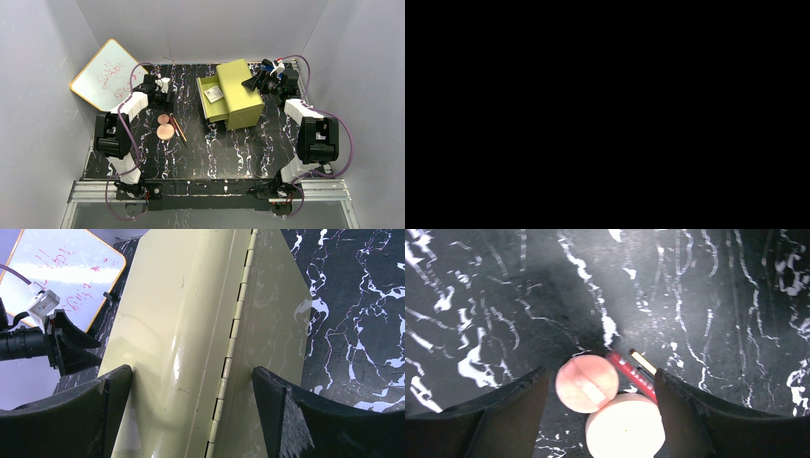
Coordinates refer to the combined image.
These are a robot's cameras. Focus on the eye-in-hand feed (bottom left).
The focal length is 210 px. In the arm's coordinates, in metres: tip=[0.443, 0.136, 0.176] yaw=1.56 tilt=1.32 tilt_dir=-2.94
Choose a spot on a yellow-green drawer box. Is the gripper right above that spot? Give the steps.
Yellow-green drawer box: at (200, 300)
Where the gripper would land: (191, 370)
Offset right in the picture ≈ 0.034 m
Offset up in the picture ≈ 0.028 m
Picture right, in the arm's axes = (cos(yaw), sin(yaw)) = (cos(1.56), sin(1.56)) = (0.011, 1.000)
Picture up, in the arm's axes = (-sin(yaw), cos(yaw)) = (-1.000, 0.011)
Move = offset right × picture right + offset up × picture up = 0.034 × (0.011, 1.000) + 0.028 × (-1.000, 0.011) = (-0.028, 0.034) m
Target = tip + move = (0.443, 0.136) + (-0.028, 0.034) = (0.415, 0.170) m
Distance to move = √((-0.028)² + 0.034²) = 0.044 m
Lined up (within 0.02 m)? 0.044 ≥ 0.02, so no
